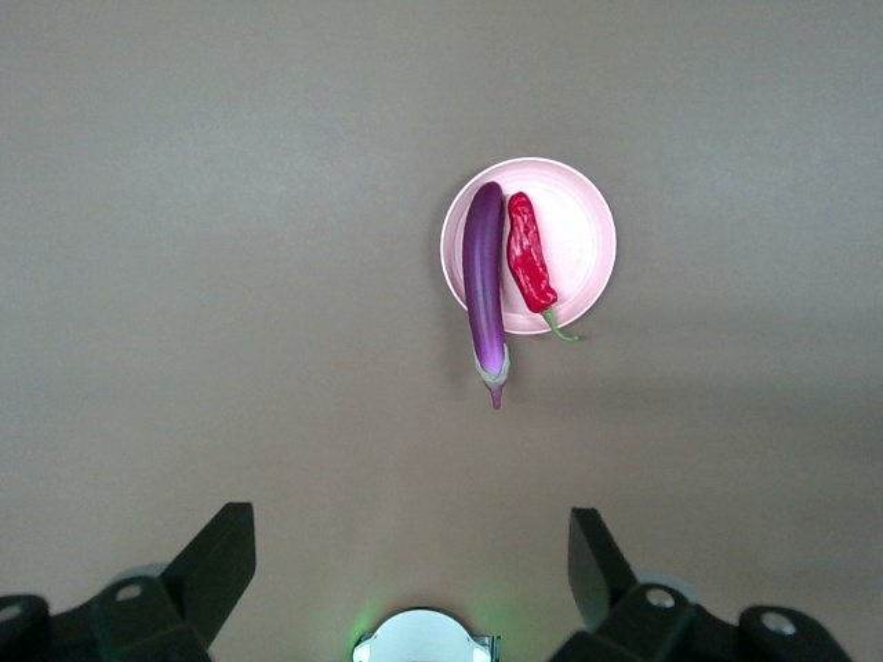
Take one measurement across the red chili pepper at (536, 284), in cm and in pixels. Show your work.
Actual span ≈ 15.6 cm
Opposite edges: (508, 201), (553, 331)
Span in the image = √((553 − 508)² + (331 − 201)²) = 138 px
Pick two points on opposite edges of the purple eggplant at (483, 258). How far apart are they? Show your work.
Actual span ≈ 21.9 cm
Opposite edges: (482, 187), (487, 386)
Span in the image = √((487 − 482)² + (386 − 187)²) = 199 px
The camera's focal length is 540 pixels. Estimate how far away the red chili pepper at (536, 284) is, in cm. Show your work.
Distance = focal length × actual span ÷ span in the image = 540 × 15.6 ÷ 138 = 61.0 cm
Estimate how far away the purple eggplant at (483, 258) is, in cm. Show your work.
Distance = focal length × actual span ÷ span in the image = 540 × 21.9 ÷ 199 = 59.4 cm
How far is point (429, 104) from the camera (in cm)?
60.3
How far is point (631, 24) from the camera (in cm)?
58.3
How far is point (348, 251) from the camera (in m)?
0.64
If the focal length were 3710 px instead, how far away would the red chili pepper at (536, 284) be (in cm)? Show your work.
Distance = focal length × actual span ÷ span in the image = 3710 × 15.6 ÷ 138 = 419.4 cm
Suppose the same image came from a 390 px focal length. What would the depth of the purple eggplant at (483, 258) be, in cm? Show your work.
Distance = focal length × actual span ÷ span in the image = 390 × 21.9 ÷ 199 = 42.9 cm
